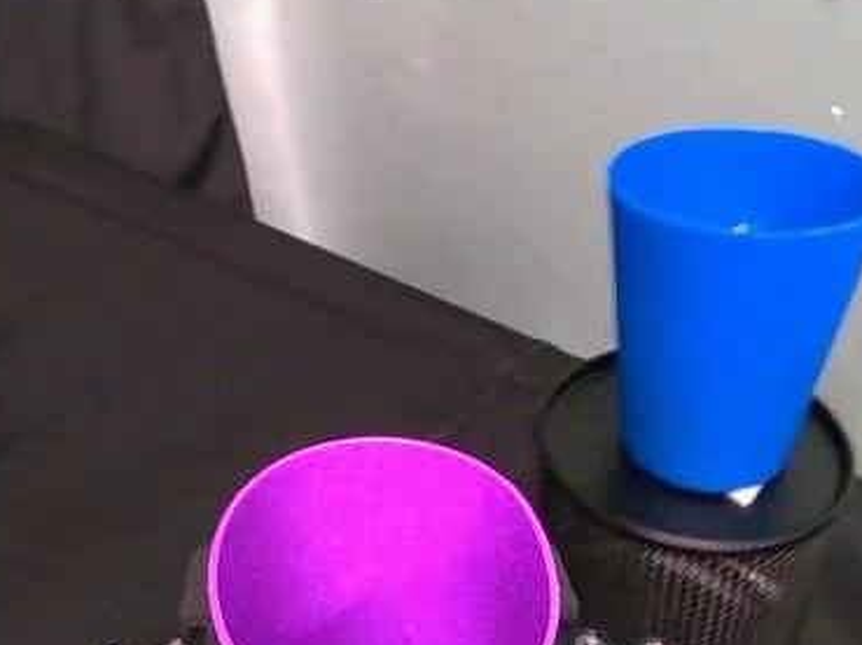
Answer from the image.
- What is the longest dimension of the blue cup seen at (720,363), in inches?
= 3.7
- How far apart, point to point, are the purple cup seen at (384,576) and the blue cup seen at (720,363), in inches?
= 4.0
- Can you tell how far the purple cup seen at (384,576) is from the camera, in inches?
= 6.6
